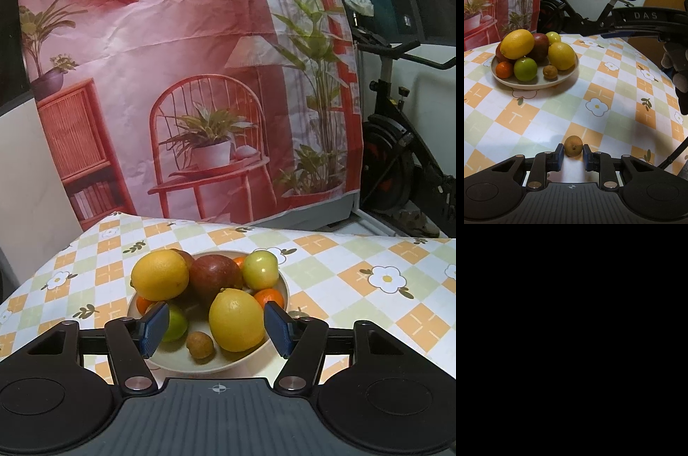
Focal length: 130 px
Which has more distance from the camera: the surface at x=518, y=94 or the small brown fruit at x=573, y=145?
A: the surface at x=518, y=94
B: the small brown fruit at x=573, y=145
A
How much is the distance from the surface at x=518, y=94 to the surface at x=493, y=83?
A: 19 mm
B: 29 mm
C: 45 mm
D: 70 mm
D
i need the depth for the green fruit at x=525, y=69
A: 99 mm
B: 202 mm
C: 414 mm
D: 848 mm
B
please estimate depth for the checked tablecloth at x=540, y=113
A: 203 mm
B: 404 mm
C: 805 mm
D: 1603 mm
A
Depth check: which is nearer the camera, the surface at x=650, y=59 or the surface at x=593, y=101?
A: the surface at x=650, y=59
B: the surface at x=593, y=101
B
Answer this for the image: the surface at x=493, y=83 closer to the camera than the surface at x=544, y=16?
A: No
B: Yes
B
